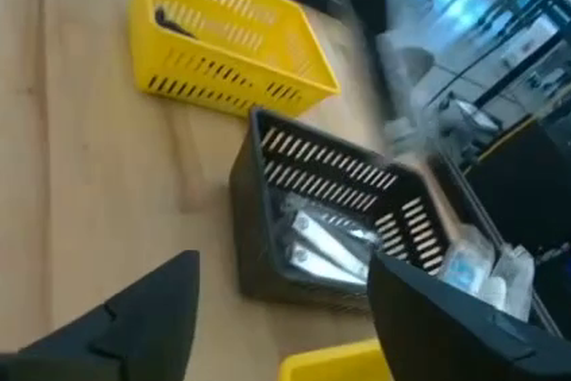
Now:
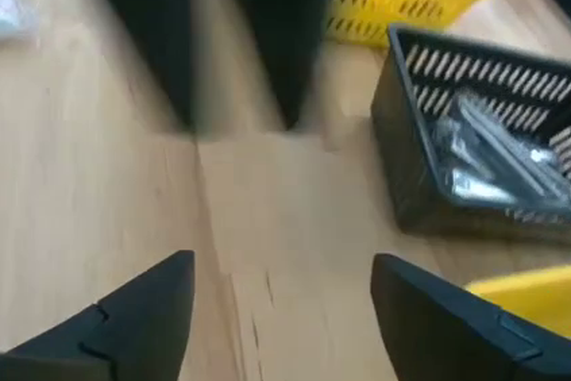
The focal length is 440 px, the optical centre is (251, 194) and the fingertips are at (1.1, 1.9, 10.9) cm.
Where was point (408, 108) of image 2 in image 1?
[258, 185]
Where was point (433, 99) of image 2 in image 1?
[285, 175]
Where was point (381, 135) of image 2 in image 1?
[235, 203]
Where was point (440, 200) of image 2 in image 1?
[276, 273]
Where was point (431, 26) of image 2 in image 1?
[289, 111]
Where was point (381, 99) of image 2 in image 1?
[238, 170]
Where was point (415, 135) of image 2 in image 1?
[261, 211]
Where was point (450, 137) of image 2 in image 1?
[295, 212]
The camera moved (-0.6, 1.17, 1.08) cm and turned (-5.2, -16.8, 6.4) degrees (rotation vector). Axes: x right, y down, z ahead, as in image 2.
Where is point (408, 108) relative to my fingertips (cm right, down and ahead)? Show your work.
Match in image 1: (258, 185)
Lens distortion: small
With the camera's turn undone = (258, 185) rotated by (5.2, 16.8, -6.4) degrees = (388, 135)
Parallax in y = 135 − 108 = 27 px
Pixels from centre = 135 − 194 = -59 px
Depth = (focal length × move down − pixels from centre × move ahead) ÷ parallax = (440 × 1.17 − (-59) × 1.08) ÷ 27 = (514.8 − (-63.72)) ÷ 27 = 578.52 ÷ 27 = 21.4 cm
Right of the camera = (x − centre x) × depth ÷ focal length = (408 − 251) × 21.4 ÷ 440 = 7.6 cm
Down from the camera = (y − centre y) × depth ÷ focal length = (108 − 194) × 21.4 ÷ 440 = -4.2 cm
From the fingertips = (right, down, depth) − fingertips = (7.6, -4.2, 21.4) − (1.1, 1.9, 10.9) = (6.5, -6.1, 10.5) cm
Between the fingers? no
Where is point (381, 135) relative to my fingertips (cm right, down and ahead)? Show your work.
Match in image 1: (235, 203)
Lens distortion: small
With the camera's turn undone = (235, 203) rotated by (5.2, 16.8, -6.4) degrees = (365, 157)
Parallax in y = 157 − 135 = 22 px
Pixels from centre = 157 − 194 = -37 px
Depth = (focal length × move down − pixels from centre × move ahead) ÷ parallax = (440 × 1.17 − (-37) × 1.08) ÷ 22 = (514.8 − (-39.96)) ÷ 22 = 554.76 ÷ 22 = 25.2 cm
Right of the camera = (x − centre x) × depth ÷ focal length = (381 − 251) × 25.2 ÷ 440 = 7.4 cm
Down from the camera = (y − centre y) × depth ÷ focal length = (135 − 194) × 25.2 ÷ 440 = -3.4 cm
From the fingertips = (right, down, depth) − fingertips = (7.4, -3.4, 25.2) − (1.1, 1.9, 10.9) = (6.3, -5.3, 14.3) cm
Between the fingers? no
